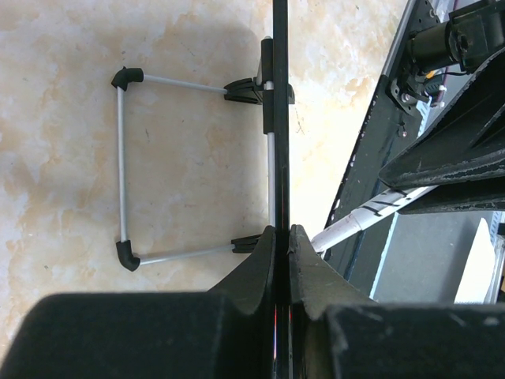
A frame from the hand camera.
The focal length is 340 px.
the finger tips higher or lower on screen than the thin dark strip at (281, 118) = lower
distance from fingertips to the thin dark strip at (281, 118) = 0.05 m
